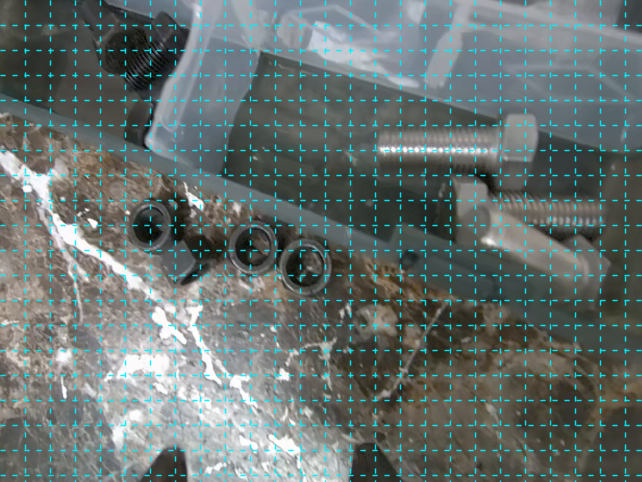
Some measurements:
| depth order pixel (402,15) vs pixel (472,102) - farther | pixel (472,102) |
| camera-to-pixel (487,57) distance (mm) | 126 |
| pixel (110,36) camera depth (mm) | 153 |
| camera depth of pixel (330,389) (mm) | 157 |
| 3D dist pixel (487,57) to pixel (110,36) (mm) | 143 |
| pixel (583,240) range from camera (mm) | 137 |
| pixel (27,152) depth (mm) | 179 |
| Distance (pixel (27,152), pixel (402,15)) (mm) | 183 |
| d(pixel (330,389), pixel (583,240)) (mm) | 99 |
